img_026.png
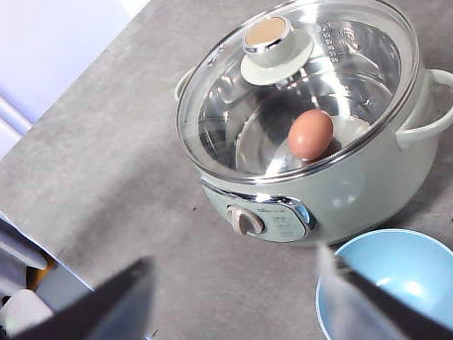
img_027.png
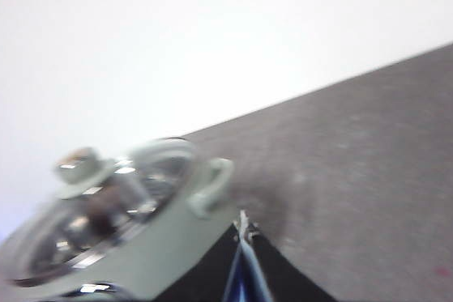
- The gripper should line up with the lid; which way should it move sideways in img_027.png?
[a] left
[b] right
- [a]
